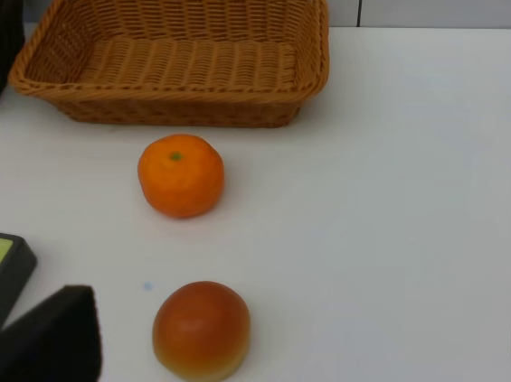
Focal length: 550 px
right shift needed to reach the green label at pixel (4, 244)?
No

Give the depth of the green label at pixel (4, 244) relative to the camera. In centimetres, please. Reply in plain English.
The green label at pixel (4, 244) is at a depth of 41.8 centimetres.

